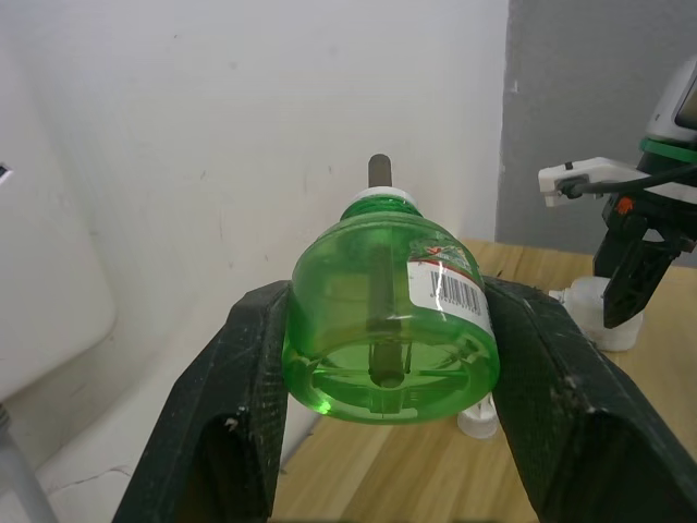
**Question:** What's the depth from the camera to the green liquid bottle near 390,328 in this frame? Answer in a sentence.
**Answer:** The estimated depth of the green liquid bottle near 390,328 from the camera is 0.071 metres.

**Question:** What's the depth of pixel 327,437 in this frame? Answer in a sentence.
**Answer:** The estimated depth of pixel 327,437 from the camera is 0.317 metres.

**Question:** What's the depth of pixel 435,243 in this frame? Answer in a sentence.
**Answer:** The estimated depth of pixel 435,243 from the camera is 0.087 metres.

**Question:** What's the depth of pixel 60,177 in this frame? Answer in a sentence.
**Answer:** The estimated depth of pixel 60,177 from the camera is 0.119 metres.

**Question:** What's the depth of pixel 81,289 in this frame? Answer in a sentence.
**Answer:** The estimated depth of pixel 81,289 from the camera is 0.128 metres.

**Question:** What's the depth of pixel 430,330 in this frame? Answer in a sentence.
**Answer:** The estimated depth of pixel 430,330 from the camera is 0.072 metres.

